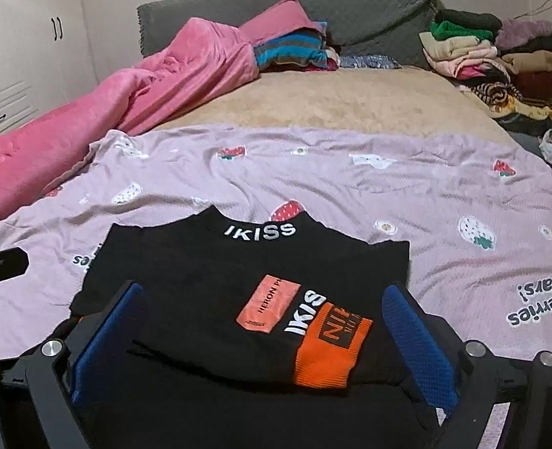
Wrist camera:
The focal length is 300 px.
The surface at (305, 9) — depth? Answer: 1.58 meters
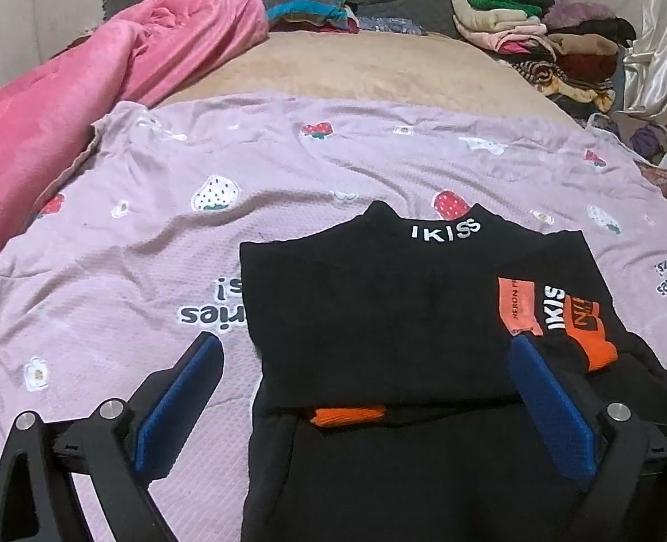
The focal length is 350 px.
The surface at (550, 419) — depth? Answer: 0.07 meters
